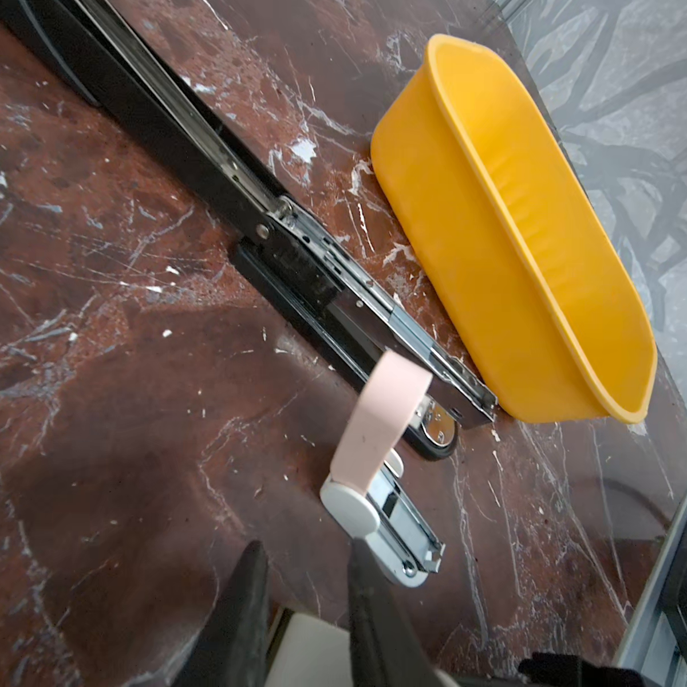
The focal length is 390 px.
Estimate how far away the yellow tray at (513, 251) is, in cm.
20.7
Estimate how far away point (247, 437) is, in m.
0.153
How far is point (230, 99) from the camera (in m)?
0.208
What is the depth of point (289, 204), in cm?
16.9
